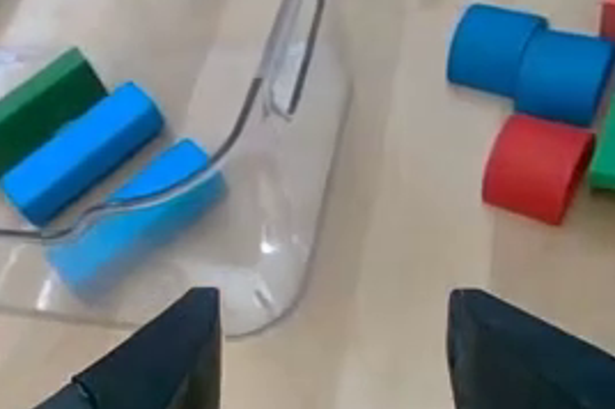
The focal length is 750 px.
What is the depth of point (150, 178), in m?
0.30
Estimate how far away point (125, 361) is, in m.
0.08
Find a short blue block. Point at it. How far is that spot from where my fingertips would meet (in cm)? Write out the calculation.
Where the fingertips would meet: pixel (336, 336), depth ≈ 11.0 cm
Short blue block: pixel (120, 125), depth ≈ 32.4 cm
Ahead = object depth − fingertip depth = 32.4 − 11.0 = 21.4 cm
Right of the fingertips ≈ -7.4 cm
Down from the fingertips ≈ -5.4 cm
Distance = √(ahead² + right² + down²) = √(21.4² + (-7.4)² + (-5.4)²) = 23.3 cm
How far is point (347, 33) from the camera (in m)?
0.34
